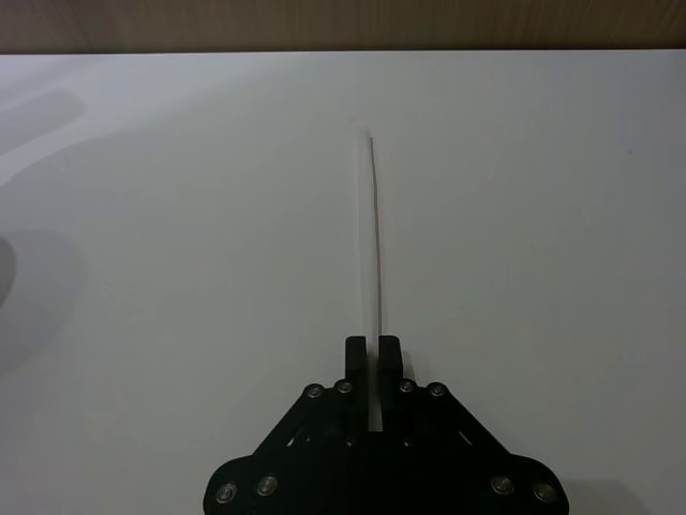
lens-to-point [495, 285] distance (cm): 19.6
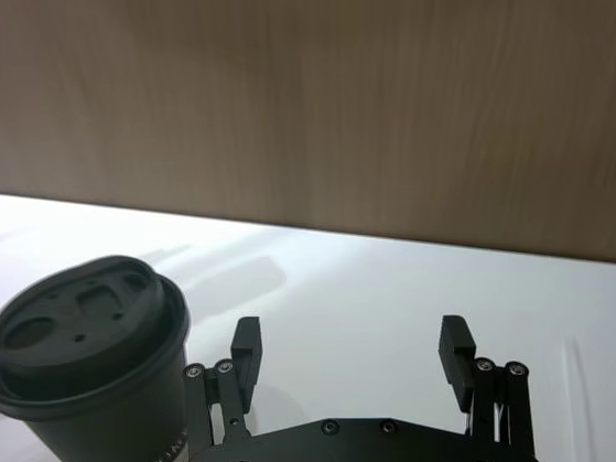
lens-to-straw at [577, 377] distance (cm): 29.3
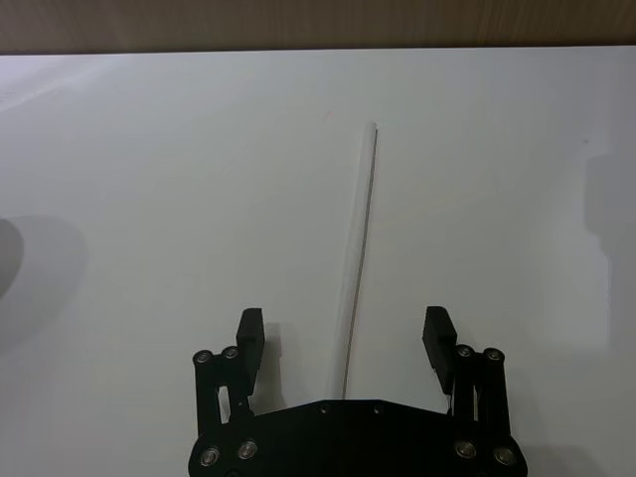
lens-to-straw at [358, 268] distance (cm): 20.1
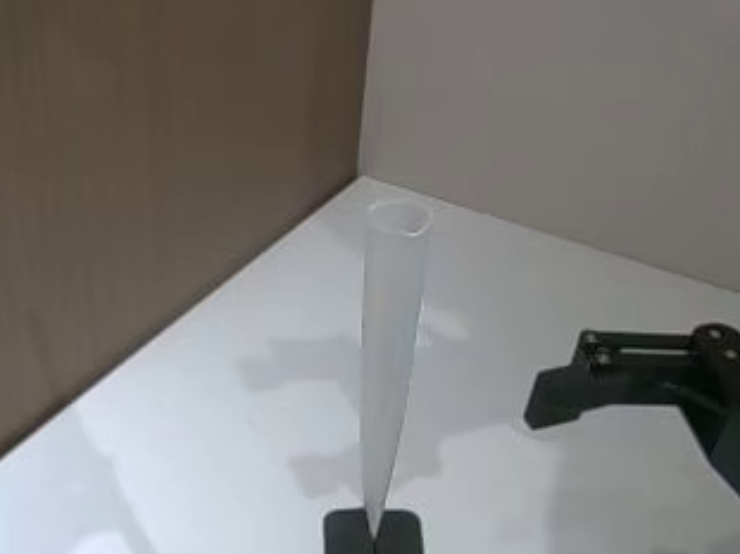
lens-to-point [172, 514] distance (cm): 50.1
